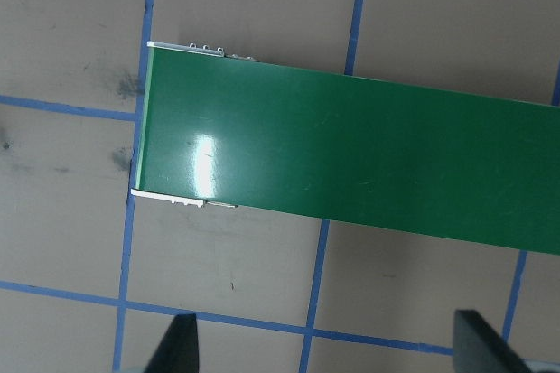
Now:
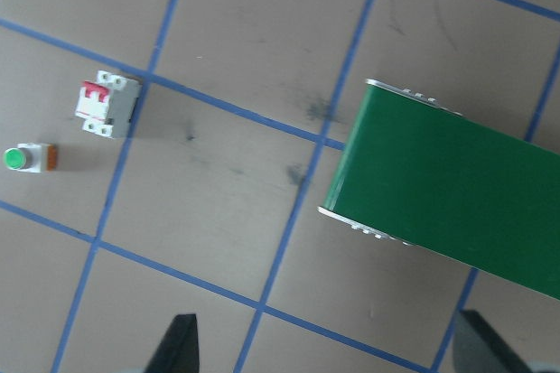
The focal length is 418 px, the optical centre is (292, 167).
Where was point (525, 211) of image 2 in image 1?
[338, 146]
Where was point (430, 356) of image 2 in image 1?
[302, 314]
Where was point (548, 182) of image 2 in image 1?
[355, 110]
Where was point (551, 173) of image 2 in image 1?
[355, 100]
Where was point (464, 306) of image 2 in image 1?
[326, 257]
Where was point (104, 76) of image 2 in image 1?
out of view
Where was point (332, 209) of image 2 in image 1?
[139, 187]
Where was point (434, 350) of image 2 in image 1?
[307, 309]
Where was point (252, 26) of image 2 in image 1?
[39, 13]
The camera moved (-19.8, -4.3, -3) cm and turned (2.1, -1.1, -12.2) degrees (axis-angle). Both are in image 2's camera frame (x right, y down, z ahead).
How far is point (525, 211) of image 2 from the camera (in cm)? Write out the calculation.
In image 1: (338, 146)
Lens distortion: small
Without the rotation = (338, 146) rotated by (-2.1, 1.1, 12.2) degrees = (348, 172)
Parallax in x = 348 - 525 = -177 px
Pixels from centre = 348 - 292 = 56 px
Depth = (focal length * move right - pixels from centre * move ahead) / parallax = (418 * (-19.8) - 56 * (-3)) / (-177) = (-8276.4 - (-168)) / (-177) = -8108.4 / (-177) = 45.8 cm
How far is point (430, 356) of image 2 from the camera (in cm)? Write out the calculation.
In image 1: (302, 314)
Lens distortion: small
Without the rotation = (302, 314) rotated by (-2.1, 1.1, 12.2) degrees = (277, 331)
Parallax in x = 277 - 430 = -153 px
Pixels from centre = 277 - 292 = -15 px
Depth = (focal length * move right - pixels from centre * move ahead) / parallax = (418 * (-19.8) - (-15) * (-3)) / (-153) = (-8276.4 - 45) / (-153) = -8321.4 / (-153) = 54.4 cm
